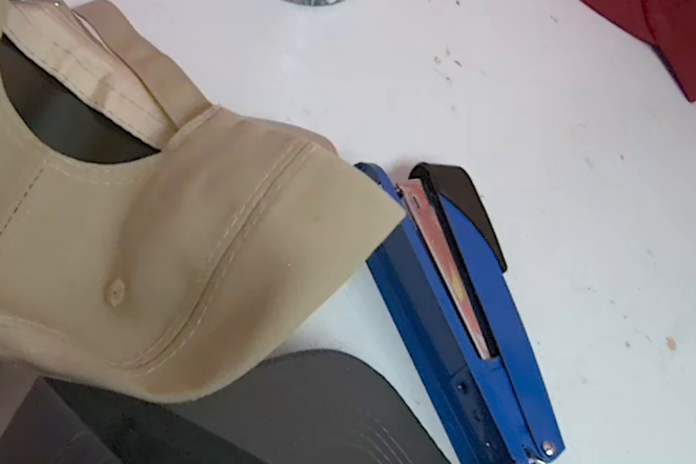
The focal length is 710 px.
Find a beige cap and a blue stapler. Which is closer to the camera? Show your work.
Beige cap: pixel (135, 276), depth ≈ 25.9 cm
Blue stapler: pixel (436, 266), depth ≈ 33.8 cm
Compare the depths: 25.9 < 33.8
Closer to the camera: beige cap
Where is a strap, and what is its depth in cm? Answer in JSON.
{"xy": [169, 86], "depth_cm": 30.5}
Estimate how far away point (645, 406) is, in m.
0.347
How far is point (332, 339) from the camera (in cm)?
33.3
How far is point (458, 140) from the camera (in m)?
0.416
